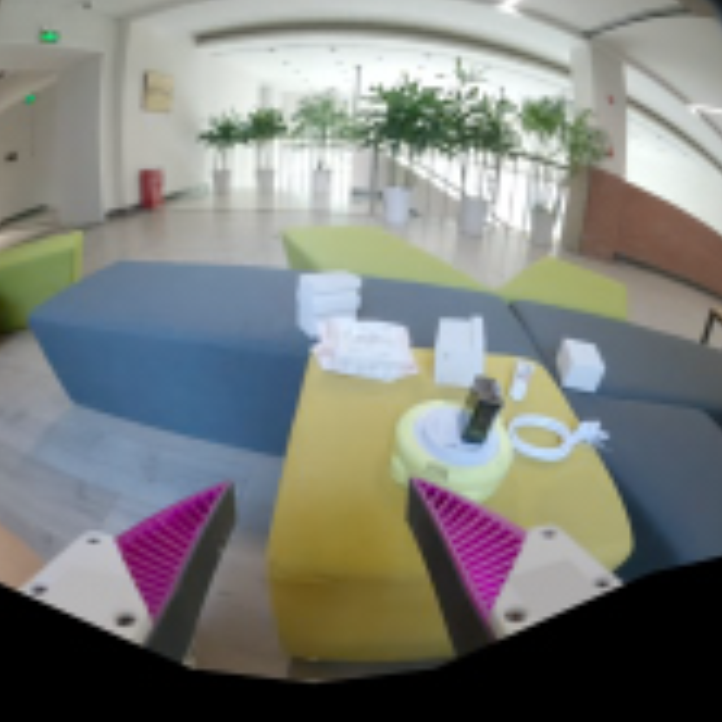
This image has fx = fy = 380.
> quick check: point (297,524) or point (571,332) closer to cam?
Point (297,524).
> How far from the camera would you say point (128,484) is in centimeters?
76.5 cm.
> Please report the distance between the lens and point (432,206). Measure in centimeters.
466.9 cm.
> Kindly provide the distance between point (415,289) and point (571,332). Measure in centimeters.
44.6 cm.
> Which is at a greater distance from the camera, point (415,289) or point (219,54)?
Point (219,54).
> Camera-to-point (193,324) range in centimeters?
74.5 cm.
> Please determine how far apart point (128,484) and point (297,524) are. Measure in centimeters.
67.7 cm.
